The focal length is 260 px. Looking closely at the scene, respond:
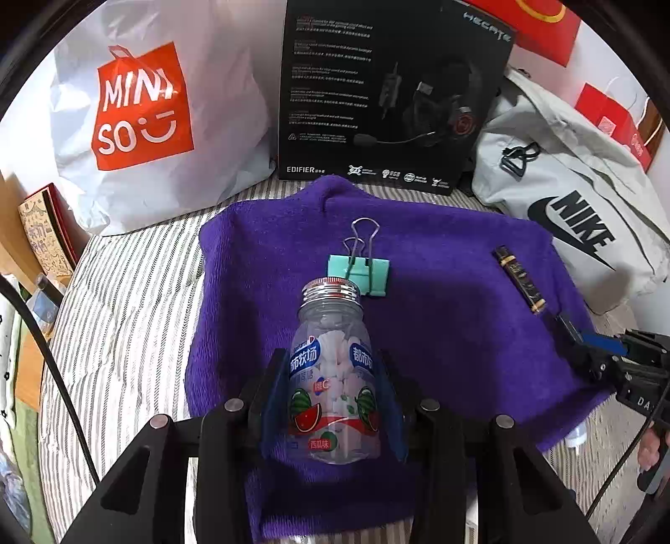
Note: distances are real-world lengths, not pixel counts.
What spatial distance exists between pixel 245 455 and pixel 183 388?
0.337ft

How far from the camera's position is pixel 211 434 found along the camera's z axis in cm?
6.1

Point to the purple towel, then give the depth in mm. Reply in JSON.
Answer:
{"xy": [440, 318], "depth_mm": 179}

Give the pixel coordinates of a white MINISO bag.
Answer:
[138,113]

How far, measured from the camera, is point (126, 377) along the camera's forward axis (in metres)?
0.133

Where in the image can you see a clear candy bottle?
[334, 373]

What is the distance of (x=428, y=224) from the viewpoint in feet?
0.683

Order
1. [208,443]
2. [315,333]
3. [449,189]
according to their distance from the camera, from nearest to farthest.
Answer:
[208,443]
[315,333]
[449,189]

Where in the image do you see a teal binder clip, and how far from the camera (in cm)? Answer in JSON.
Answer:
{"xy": [358, 272], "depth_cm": 17.5}

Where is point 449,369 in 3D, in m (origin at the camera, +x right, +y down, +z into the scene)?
(0.081, 0.054, 0.158)

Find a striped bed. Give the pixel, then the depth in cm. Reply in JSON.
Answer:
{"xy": [126, 301], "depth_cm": 16.3}

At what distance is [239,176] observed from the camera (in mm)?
217

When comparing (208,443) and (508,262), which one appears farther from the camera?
(508,262)

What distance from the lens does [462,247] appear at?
22.1 cm

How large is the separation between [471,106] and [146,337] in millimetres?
354

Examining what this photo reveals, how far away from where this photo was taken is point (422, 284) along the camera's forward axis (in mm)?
194

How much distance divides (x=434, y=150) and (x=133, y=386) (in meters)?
0.344

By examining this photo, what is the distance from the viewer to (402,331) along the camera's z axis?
17.0 centimetres

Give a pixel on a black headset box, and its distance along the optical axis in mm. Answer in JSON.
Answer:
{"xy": [390, 92], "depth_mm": 177}

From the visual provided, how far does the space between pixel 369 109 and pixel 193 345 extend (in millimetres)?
236

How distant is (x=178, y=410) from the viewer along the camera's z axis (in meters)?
0.130

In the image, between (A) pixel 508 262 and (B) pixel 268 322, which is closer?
(B) pixel 268 322

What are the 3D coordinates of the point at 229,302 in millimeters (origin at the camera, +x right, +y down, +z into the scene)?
(-61, 7, 145)
